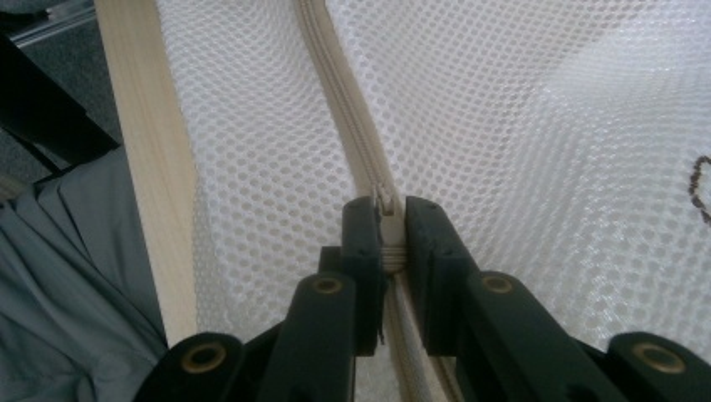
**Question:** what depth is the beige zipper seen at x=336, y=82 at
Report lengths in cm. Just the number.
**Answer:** 12.9

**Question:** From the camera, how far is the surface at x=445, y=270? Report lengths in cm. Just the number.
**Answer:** 7.4

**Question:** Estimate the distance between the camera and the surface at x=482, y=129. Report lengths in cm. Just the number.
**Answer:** 13.4

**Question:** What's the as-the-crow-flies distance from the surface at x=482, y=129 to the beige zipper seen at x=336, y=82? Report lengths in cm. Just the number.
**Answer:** 5.6

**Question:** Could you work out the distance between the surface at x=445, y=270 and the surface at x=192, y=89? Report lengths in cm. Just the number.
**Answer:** 10.2

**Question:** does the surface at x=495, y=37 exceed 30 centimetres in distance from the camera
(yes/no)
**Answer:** no

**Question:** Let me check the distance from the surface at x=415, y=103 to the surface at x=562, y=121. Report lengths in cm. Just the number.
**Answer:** 5.1

